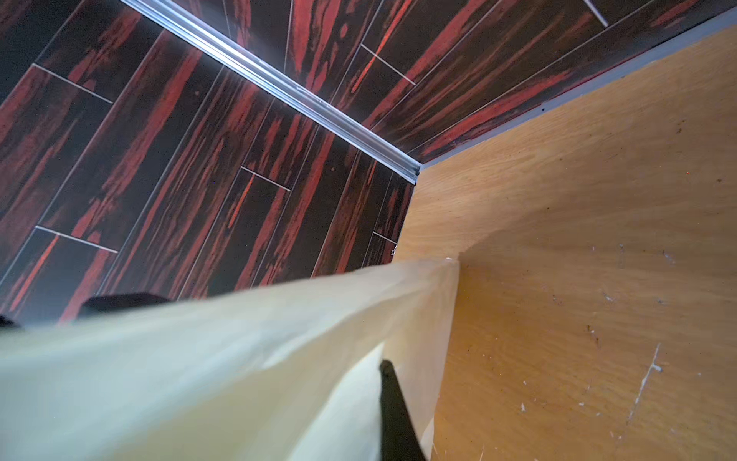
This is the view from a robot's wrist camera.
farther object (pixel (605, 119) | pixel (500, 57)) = pixel (500, 57)
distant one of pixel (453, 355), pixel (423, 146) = pixel (423, 146)
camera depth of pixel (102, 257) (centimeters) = 45.4
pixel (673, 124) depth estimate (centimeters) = 23.7
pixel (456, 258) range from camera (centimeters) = 42.2
